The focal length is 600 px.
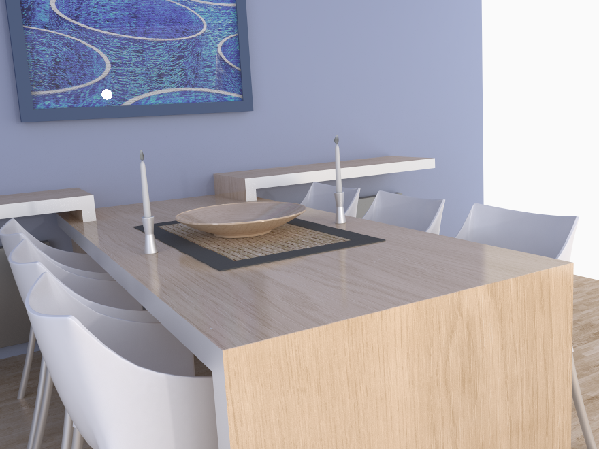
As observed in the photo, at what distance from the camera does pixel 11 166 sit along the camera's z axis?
3.04 m

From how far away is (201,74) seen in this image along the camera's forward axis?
3.38 meters

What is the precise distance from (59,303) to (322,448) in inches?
30.1

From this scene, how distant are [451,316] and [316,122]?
259 cm

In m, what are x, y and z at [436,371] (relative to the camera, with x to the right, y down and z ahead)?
(0.32, 0.34, 1.41)

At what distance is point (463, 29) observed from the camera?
4342 millimetres

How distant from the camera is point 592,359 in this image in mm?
2698

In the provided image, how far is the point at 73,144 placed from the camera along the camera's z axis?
3.16m

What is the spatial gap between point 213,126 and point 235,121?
0.14m

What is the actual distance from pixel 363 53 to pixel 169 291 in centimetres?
283

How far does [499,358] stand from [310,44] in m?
2.72

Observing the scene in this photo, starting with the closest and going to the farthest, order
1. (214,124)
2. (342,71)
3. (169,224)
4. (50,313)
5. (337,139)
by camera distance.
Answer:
(50,313)
(337,139)
(169,224)
(214,124)
(342,71)

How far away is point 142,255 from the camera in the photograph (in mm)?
2011

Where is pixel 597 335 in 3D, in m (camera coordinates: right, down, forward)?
(1.47, 0.54, 2.97)

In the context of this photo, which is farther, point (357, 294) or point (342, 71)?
point (342, 71)

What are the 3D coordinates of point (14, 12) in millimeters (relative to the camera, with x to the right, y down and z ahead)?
(-1369, -1019, 2891)

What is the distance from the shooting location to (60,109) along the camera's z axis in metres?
3.04

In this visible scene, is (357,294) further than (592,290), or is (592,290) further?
(592,290)

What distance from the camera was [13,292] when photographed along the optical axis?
9.99ft

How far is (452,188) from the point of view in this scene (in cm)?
448

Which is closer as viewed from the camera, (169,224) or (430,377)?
(430,377)

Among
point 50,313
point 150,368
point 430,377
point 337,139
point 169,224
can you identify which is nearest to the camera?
point 430,377

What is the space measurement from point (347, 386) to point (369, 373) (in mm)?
61
